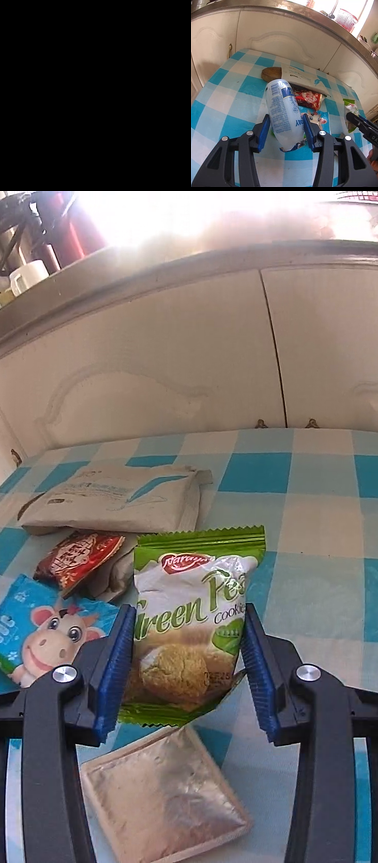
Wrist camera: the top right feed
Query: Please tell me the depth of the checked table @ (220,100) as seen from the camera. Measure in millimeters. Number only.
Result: 141
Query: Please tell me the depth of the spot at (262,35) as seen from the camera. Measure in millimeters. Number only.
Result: 267
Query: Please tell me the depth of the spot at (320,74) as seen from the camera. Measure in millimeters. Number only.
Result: 334
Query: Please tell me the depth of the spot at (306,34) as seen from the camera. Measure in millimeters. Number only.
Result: 253
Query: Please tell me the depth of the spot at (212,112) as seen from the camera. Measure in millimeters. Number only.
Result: 121
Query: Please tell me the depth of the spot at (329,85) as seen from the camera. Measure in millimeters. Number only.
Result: 310
